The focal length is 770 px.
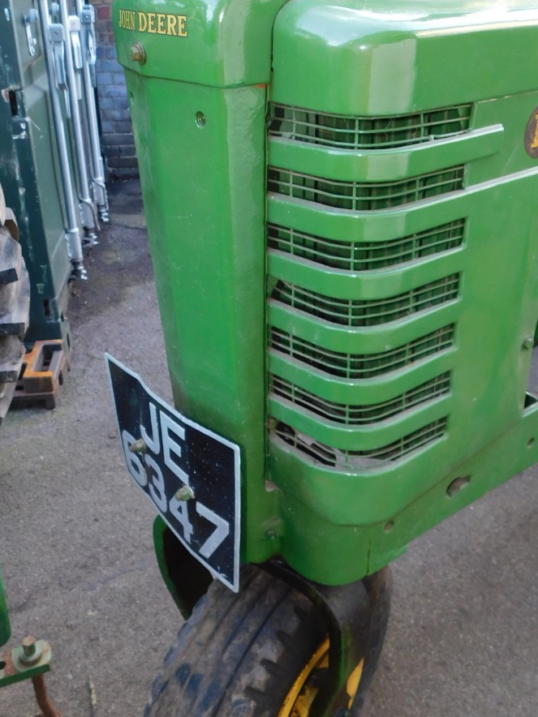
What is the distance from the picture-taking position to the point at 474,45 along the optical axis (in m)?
0.98

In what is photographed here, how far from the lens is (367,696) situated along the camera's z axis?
1582mm

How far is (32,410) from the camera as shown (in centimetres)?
273

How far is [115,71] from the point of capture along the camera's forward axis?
4918 mm

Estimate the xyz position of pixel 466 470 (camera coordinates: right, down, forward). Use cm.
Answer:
(35, 20, 136)

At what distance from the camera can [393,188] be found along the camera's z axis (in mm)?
985

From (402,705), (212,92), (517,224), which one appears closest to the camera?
(212,92)

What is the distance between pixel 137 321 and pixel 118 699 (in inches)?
74.7

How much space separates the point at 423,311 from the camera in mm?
1101

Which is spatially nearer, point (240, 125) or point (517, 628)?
point (240, 125)

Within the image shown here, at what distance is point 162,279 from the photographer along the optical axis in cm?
124

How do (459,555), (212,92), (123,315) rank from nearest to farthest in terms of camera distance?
1. (212,92)
2. (459,555)
3. (123,315)

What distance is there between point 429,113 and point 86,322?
2.57 meters

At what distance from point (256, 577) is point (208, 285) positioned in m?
0.53

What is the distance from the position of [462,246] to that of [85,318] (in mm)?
2527

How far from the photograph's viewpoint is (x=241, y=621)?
130cm

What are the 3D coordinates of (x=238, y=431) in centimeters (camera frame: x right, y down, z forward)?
(-5, 11, 120)

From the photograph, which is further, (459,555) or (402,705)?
(459,555)

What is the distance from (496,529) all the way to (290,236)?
4.94 feet

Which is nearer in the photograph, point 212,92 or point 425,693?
point 212,92

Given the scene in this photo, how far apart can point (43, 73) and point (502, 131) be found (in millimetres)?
2504

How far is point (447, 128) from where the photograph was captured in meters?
1.02

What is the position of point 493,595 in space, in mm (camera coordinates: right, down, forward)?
(584, 614, 2030)
